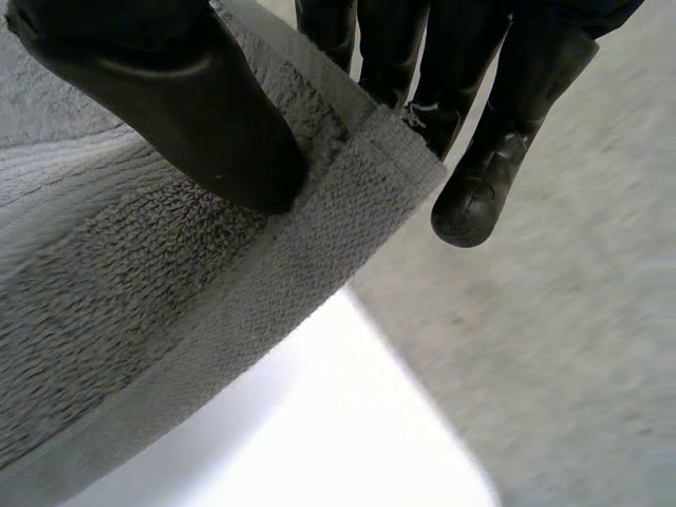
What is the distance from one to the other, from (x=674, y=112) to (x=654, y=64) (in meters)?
0.055

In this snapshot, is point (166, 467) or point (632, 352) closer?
point (166, 467)

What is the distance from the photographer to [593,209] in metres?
0.486

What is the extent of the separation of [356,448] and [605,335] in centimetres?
33.0

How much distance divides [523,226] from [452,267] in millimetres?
103

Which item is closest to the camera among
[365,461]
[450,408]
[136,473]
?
[136,473]

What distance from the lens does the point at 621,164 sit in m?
0.467

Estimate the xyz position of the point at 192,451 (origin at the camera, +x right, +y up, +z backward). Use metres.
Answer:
(-0.118, -0.168, -0.345)

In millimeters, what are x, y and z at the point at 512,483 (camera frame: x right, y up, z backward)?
(250, -327, -578)

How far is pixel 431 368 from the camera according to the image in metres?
0.599

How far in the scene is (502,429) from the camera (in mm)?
572

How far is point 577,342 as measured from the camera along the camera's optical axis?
0.516 metres

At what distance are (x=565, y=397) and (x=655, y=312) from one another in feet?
0.492

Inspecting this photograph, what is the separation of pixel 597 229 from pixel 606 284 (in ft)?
0.221

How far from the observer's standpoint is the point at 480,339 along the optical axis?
56.4 cm

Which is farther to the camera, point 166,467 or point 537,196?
point 537,196

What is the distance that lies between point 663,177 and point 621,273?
0.114m

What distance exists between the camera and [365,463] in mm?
454

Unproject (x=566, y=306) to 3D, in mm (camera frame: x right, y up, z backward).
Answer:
(289, -71, -515)

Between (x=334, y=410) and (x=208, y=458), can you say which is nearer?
(x=208, y=458)

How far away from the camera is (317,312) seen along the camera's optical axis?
21.52 inches

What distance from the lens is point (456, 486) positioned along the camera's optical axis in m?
0.535

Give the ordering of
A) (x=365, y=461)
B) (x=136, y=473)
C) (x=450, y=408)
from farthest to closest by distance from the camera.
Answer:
(x=450, y=408) > (x=365, y=461) > (x=136, y=473)
